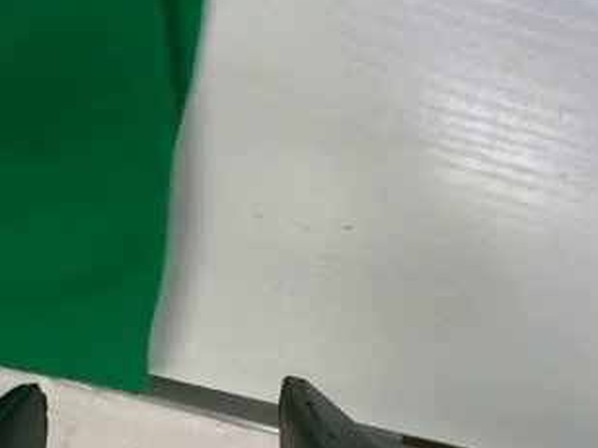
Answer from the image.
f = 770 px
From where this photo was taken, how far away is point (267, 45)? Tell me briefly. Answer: Measured from the camera, point (267, 45) is 23.6 centimeters away.
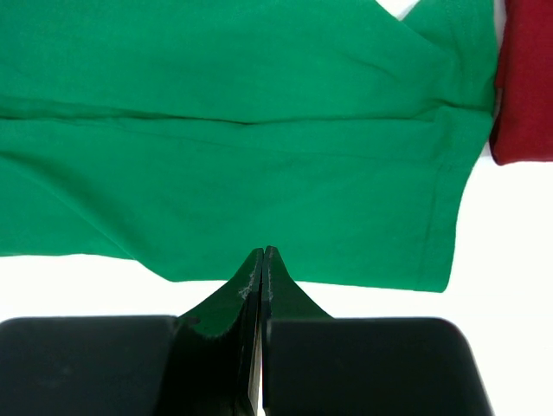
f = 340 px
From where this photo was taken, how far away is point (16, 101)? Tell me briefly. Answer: Measured from the camera, point (16, 101) is 22.9 centimeters away.
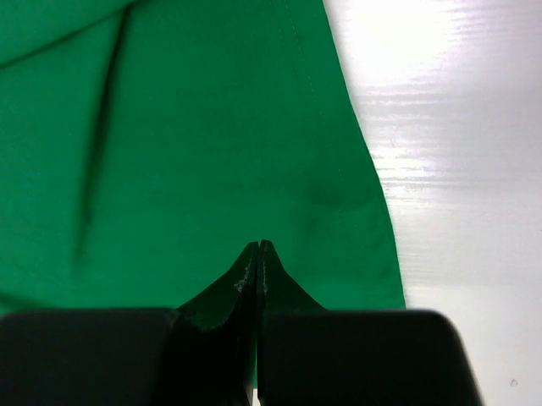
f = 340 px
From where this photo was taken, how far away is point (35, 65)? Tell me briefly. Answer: Measured from the camera, point (35, 65) is 15.3 centimeters away.
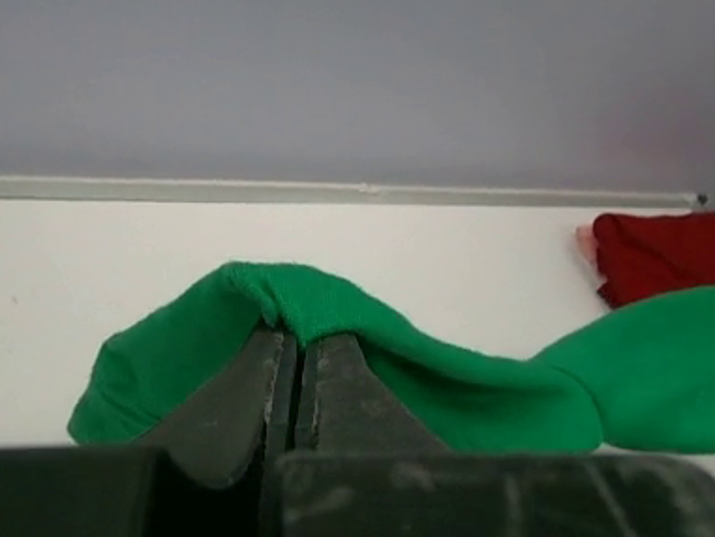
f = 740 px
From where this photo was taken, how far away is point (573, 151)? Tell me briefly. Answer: Measured from the camera, point (573, 151) is 98.2 centimeters away.
